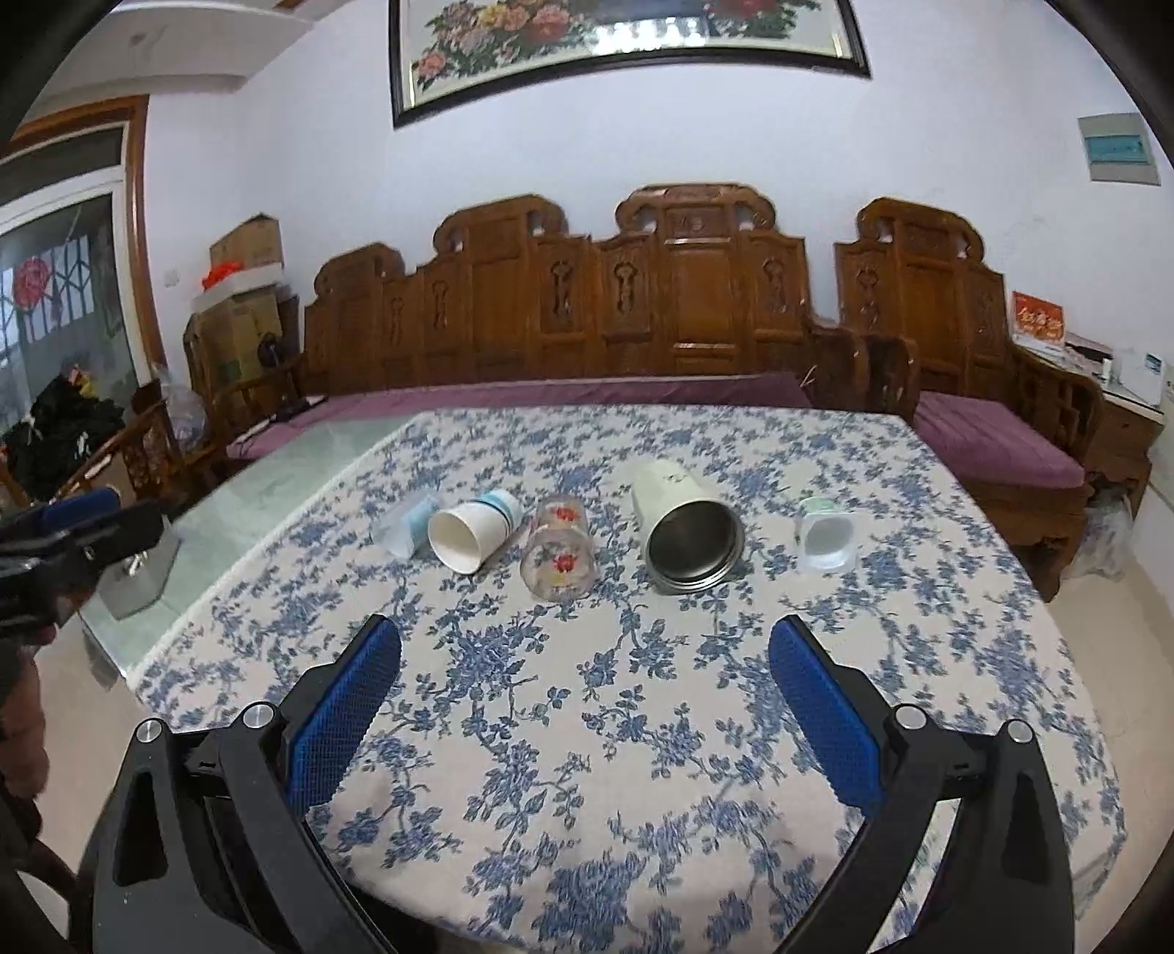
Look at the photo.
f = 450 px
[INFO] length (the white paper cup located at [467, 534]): 10.2 cm
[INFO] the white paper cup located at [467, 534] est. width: 5.9 cm
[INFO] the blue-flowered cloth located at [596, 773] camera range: 25.1 cm
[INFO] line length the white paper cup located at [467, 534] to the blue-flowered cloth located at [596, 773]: 25.9 cm
